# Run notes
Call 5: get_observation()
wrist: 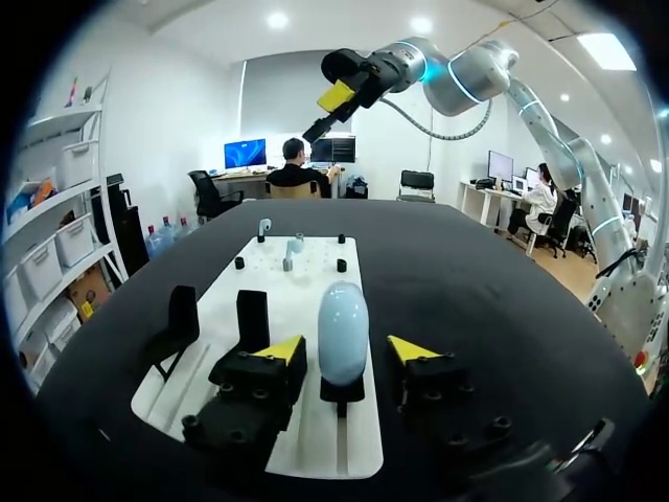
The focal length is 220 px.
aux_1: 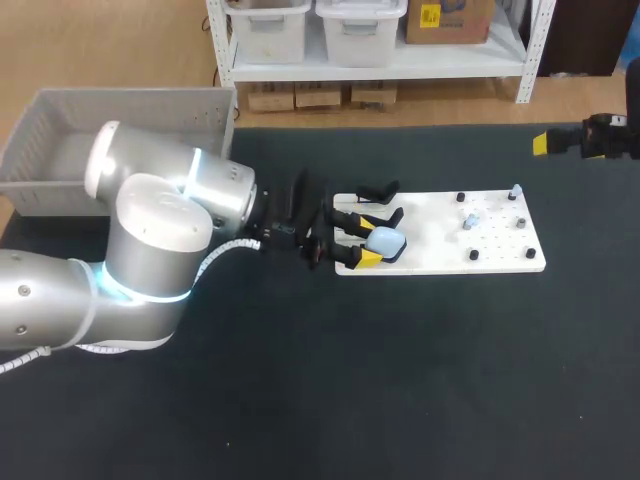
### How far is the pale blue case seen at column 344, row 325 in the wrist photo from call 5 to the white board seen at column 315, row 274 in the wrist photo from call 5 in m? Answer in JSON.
{"estimate_m": 0.15}

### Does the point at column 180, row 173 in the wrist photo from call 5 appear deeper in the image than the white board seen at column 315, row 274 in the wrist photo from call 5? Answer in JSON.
{"estimate": true}

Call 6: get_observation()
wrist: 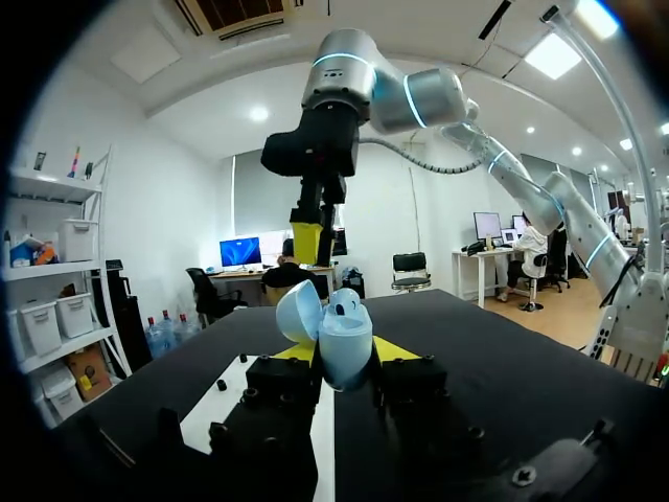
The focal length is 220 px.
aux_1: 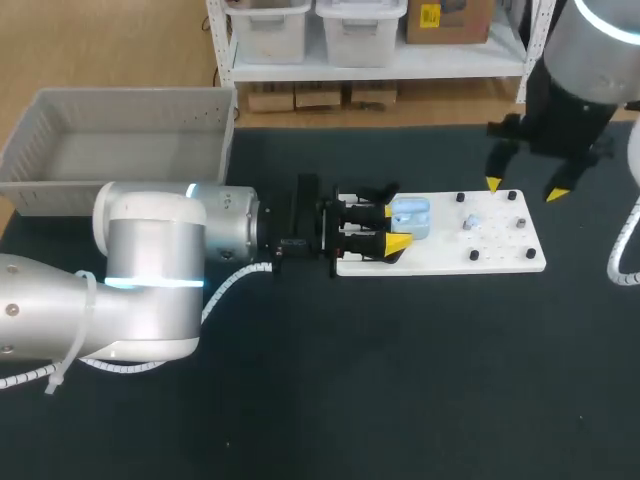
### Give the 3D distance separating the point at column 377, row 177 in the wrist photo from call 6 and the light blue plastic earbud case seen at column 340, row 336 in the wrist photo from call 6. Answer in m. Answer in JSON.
{"estimate_m": 2.93}

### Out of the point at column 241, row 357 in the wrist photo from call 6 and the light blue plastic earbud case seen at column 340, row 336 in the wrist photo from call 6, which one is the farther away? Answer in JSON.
{"estimate": "point at column 241, row 357 in the wrist photo from call 6"}

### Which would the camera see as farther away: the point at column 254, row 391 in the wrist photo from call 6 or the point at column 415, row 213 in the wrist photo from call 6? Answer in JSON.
{"estimate": "point at column 415, row 213 in the wrist photo from call 6"}

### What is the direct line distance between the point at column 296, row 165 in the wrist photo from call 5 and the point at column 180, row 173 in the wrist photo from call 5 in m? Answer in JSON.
{"estimate_m": 1.45}

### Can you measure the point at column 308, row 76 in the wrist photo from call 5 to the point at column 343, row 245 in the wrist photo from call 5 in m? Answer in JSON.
{"estimate_m": 2.96}

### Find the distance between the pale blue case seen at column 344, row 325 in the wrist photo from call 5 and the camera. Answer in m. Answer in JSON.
{"estimate_m": 0.09}

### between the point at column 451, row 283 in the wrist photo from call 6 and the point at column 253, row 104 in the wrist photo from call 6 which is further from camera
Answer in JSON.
{"estimate": "point at column 451, row 283 in the wrist photo from call 6"}

